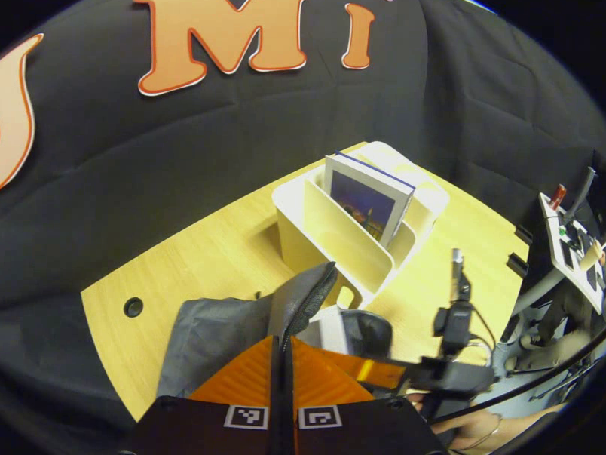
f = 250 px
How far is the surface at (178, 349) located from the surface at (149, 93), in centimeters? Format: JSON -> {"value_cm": 50.4}
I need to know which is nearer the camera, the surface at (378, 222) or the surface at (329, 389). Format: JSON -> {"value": "surface at (329, 389)"}
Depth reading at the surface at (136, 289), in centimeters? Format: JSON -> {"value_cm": 44.1}
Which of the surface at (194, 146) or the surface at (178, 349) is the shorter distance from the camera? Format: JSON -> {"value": "surface at (178, 349)"}
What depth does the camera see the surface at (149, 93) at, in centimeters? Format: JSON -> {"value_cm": 27.7}
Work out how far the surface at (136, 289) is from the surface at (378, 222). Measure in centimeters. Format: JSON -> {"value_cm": 54.6}
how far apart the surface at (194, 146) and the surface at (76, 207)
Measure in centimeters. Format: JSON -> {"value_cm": 27.8}
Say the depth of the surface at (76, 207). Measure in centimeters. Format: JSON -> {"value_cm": 30.0}
